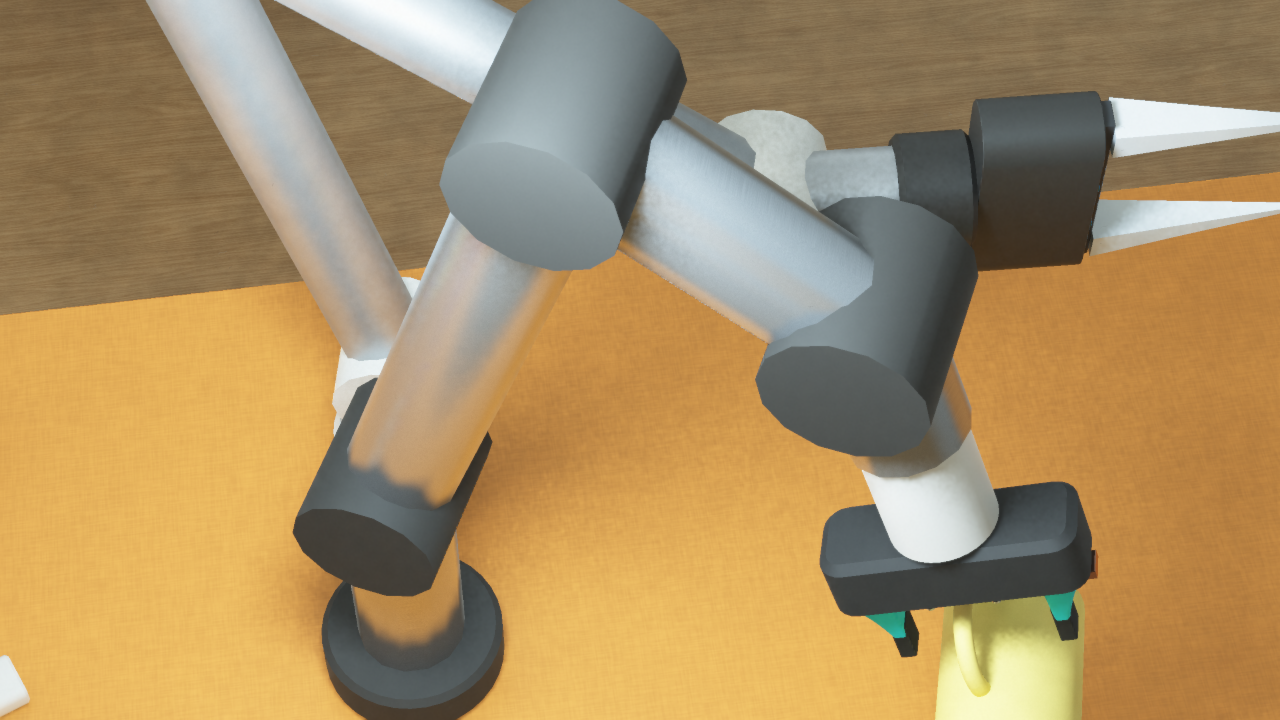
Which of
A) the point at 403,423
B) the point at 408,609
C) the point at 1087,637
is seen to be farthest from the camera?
the point at 1087,637

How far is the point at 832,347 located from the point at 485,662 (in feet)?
1.536

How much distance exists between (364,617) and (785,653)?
0.263 metres

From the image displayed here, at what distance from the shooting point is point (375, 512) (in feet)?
4.518

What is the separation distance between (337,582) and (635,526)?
0.623 feet

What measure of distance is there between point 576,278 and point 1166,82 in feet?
3.614

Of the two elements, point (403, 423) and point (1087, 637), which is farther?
point (1087, 637)

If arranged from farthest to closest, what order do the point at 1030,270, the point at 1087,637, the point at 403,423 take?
the point at 1030,270 > the point at 1087,637 > the point at 403,423

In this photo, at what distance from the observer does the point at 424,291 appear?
4.074 feet

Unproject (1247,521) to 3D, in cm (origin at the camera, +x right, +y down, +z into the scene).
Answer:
(38.5, 10.2, 164.8)

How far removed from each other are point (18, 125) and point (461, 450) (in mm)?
1418

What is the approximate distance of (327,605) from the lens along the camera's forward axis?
1572 mm

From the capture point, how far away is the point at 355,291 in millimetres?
1492

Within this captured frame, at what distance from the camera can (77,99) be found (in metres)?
2.638

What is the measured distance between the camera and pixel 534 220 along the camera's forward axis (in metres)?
1.116

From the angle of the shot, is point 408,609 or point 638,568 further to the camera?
point 638,568

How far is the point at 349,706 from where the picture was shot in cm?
156.3

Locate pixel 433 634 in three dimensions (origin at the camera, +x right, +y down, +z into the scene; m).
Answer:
(-0.120, 0.160, 1.516)

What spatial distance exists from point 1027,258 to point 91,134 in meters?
1.433

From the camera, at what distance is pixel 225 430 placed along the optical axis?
66.21 inches

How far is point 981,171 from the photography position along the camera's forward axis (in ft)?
4.381

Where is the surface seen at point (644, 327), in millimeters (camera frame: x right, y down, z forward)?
(3, -22, 1731)
